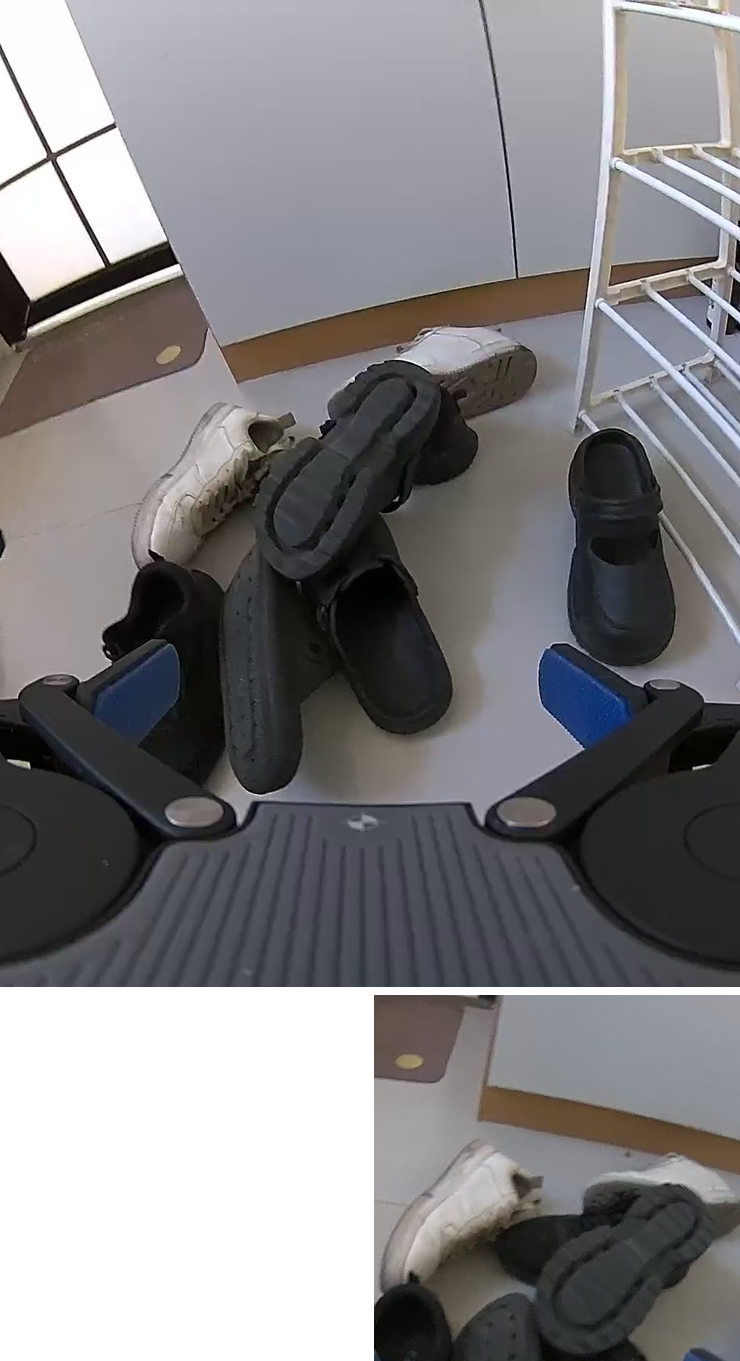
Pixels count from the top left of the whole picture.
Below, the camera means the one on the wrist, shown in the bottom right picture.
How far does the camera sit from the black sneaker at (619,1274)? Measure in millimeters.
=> 506 millimeters
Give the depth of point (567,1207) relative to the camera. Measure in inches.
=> 30.2 inches
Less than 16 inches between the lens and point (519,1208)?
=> No
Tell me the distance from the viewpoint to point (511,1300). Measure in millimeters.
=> 542 millimeters
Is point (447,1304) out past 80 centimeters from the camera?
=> No
